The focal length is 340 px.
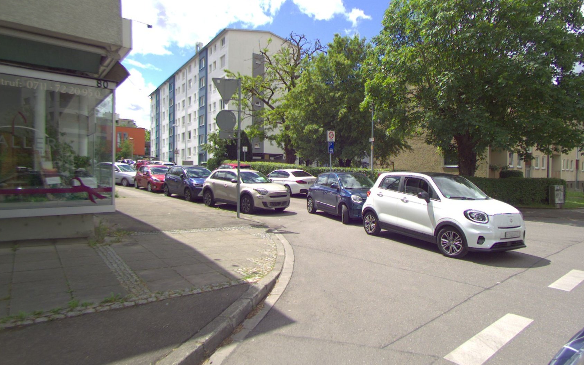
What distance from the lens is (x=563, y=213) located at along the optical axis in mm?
13916

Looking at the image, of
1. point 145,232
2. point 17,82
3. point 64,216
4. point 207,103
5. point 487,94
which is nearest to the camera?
point 17,82

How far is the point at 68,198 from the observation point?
642 cm

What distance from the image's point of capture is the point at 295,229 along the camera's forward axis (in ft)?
29.3

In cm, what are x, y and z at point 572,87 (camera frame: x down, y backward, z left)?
(-386, -1403, -1177)

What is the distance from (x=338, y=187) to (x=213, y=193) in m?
5.39

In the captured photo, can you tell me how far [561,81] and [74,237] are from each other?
59.8ft

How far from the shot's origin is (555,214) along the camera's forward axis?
13790 mm

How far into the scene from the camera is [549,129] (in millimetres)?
16361

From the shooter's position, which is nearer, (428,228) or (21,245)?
(21,245)

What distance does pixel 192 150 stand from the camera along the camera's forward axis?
53.2 meters

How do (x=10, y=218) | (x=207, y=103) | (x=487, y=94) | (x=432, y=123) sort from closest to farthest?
(x=10, y=218), (x=432, y=123), (x=487, y=94), (x=207, y=103)

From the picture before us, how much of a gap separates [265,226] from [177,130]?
2177 inches

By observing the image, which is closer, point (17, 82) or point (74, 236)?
point (17, 82)

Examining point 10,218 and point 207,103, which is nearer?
point 10,218

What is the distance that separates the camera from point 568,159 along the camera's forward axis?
37369 millimetres

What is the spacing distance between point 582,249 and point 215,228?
26.4 feet

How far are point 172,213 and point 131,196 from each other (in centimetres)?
626

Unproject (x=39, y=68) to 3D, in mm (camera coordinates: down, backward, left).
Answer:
(-1793, -5659, 4122)

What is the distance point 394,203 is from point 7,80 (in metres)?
7.46

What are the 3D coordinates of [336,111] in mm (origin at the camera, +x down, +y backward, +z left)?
(-4668, -23171, -3016)

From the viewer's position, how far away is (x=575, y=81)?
14.1 metres

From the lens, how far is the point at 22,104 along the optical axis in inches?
393
